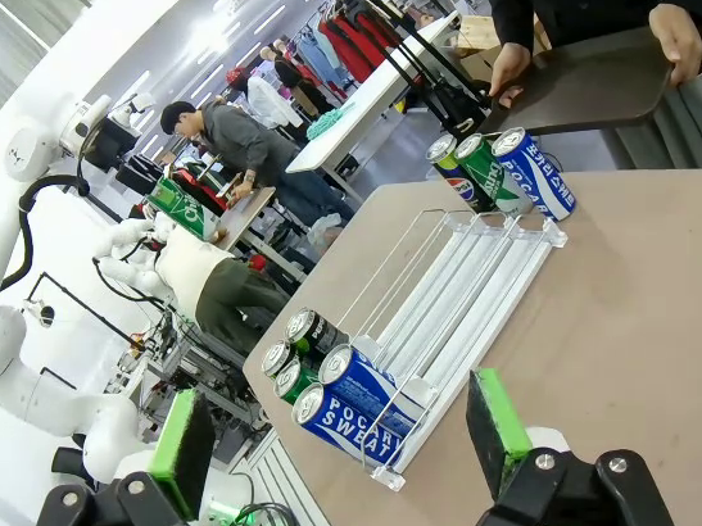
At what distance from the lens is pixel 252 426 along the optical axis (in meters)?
2.769

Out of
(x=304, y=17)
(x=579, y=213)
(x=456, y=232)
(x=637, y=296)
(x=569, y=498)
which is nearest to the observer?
(x=569, y=498)

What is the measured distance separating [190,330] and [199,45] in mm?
3049

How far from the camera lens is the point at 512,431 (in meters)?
0.117

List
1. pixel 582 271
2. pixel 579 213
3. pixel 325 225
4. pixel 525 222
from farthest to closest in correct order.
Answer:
pixel 325 225 > pixel 525 222 > pixel 579 213 > pixel 582 271

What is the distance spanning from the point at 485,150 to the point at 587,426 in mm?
386

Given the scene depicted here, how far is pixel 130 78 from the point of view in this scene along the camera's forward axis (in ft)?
12.949

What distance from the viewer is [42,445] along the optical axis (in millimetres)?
2918

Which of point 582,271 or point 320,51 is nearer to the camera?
point 582,271

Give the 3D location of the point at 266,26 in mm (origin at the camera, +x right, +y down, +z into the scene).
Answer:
(-886, -2458, 4364)

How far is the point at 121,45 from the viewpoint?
12.285ft

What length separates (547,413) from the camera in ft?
1.359

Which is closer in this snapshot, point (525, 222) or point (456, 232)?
point (525, 222)

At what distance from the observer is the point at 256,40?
435.8 centimetres

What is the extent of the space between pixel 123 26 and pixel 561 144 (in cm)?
397.3

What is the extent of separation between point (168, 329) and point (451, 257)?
2.660 m

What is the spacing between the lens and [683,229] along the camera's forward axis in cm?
40.8

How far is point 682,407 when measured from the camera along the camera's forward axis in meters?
0.305

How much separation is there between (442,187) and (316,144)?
5.346 feet

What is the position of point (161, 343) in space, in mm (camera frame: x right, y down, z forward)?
(-1262, 530, 2891)

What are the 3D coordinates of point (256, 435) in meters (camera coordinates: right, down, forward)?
(-0.598, 1.080, 2.746)

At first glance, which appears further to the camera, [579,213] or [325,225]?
[325,225]

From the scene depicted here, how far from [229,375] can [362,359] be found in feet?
8.777
